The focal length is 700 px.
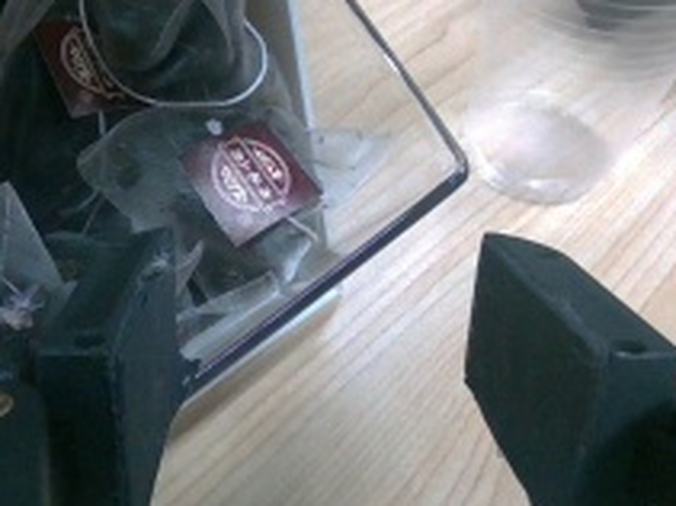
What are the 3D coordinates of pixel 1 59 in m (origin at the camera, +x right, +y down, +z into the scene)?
(-0.060, -0.035, 0.119)

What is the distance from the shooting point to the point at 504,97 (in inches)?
8.14

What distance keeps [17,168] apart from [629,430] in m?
0.10

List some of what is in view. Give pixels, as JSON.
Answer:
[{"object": "clear-walled box", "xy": [354, 123]}, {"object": "clear plastic cup", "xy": [613, 27]}]

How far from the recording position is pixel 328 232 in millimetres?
140

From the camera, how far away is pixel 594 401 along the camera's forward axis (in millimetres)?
77

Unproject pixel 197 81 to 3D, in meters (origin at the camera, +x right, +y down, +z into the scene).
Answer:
(-0.027, -0.032, 0.129)

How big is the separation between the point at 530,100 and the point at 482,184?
0.122ft

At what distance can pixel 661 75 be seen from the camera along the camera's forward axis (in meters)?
0.19

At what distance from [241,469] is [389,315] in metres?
0.06

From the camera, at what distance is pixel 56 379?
68 millimetres

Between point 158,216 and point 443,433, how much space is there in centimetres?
9.7

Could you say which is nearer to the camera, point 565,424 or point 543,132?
point 565,424

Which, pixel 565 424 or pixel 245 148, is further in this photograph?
pixel 245 148

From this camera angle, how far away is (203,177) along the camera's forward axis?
0.12m

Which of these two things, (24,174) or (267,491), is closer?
(24,174)

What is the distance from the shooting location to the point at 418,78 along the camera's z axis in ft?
0.85

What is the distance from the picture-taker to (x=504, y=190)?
0.23 m
